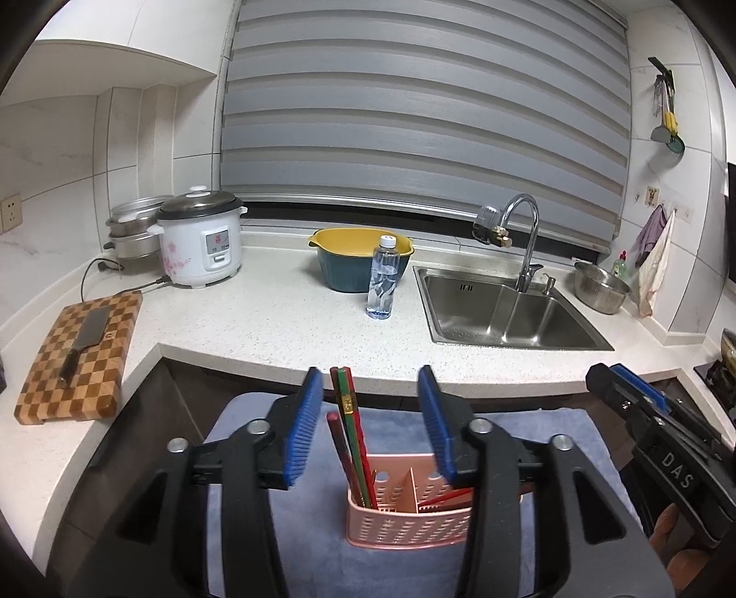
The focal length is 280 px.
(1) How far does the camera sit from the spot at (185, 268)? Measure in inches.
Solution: ~24.1 in.
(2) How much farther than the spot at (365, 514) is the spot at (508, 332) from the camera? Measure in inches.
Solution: ~30.1 in.
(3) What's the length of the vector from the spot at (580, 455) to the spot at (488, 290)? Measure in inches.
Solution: ~36.9 in.
